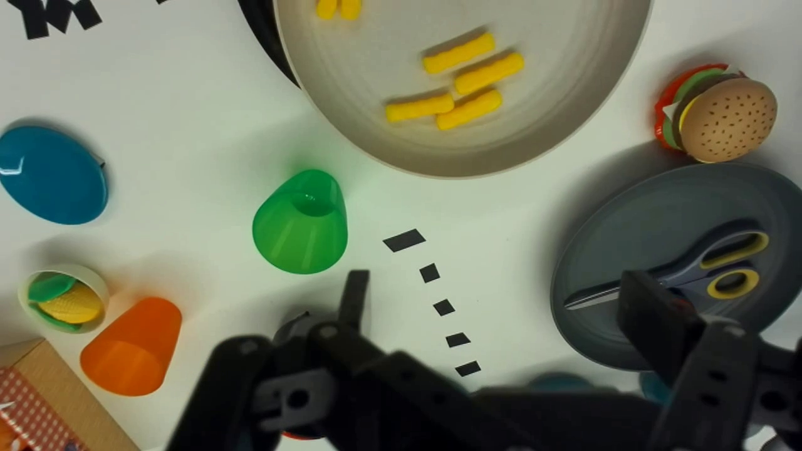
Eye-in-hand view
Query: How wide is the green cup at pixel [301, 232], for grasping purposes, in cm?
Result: roughly 9 centimeters
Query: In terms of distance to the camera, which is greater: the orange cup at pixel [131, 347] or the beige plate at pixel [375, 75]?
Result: the orange cup
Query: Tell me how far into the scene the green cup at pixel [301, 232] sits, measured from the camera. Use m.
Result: roughly 0.38 meters
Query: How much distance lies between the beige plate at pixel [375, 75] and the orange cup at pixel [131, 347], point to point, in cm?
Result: roughly 34 centimeters
